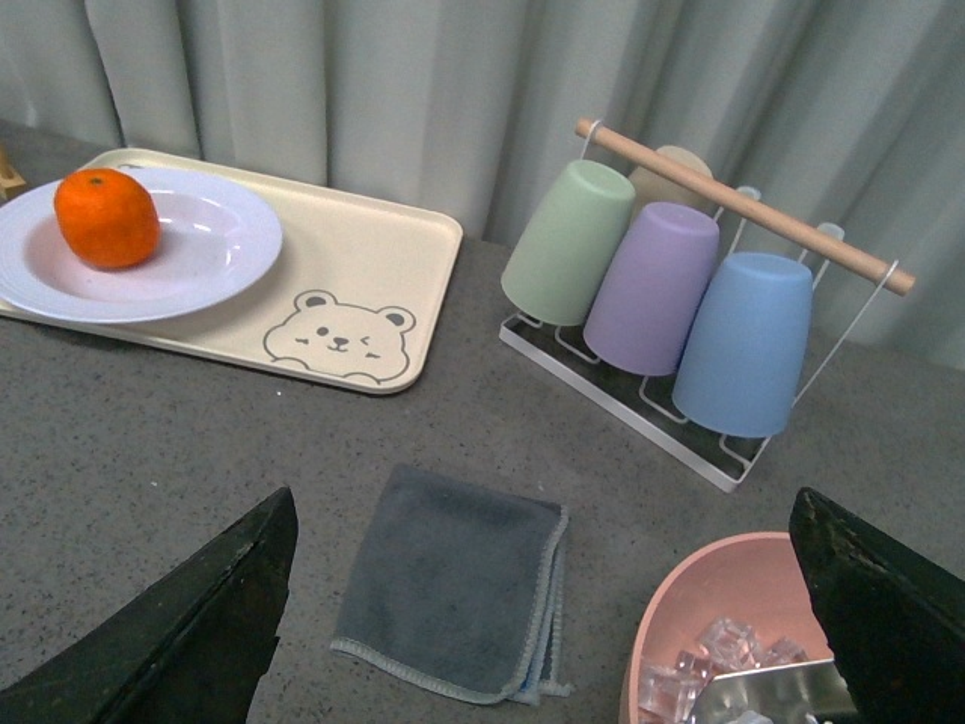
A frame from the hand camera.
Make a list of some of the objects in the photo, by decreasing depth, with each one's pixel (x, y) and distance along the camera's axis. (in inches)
- white plate: [219, 237], 22.2 in
- beige bear tray: [353, 294], 21.2 in
- white cup rack: [646, 404], 19.3 in
- orange fruit: [104, 216], 18.4 in
- beige cup: [650, 187], 17.7 in
- green cup: [560, 263], 17.0 in
- purple cup: [643, 312], 16.1 in
- blue cup: [742, 362], 14.9 in
- gray cloth: [454, 590], 13.6 in
- clear ice cube: [732, 644], 12.3 in
- clear ice cube: [686, 661], 12.1 in
- clear ice cube: [670, 694], 11.4 in

